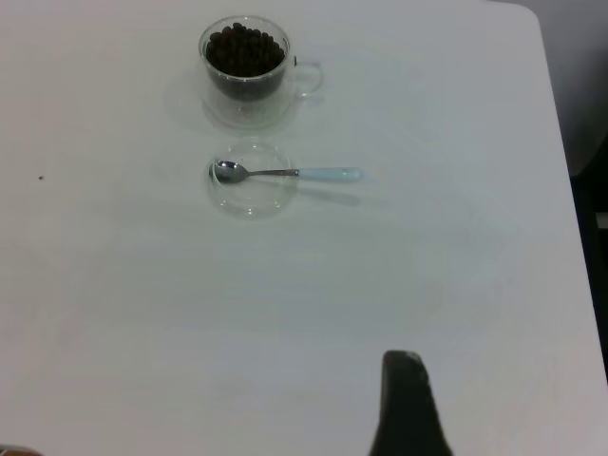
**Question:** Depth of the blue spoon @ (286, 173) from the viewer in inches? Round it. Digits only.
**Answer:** 22

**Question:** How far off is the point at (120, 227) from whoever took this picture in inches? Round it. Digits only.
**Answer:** 21

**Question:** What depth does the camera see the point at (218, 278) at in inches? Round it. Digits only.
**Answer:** 20

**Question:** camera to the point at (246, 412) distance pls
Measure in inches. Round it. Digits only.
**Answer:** 18

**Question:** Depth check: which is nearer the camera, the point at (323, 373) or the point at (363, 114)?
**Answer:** point at (323, 373)

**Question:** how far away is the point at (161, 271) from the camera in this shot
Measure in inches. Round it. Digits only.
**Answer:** 20

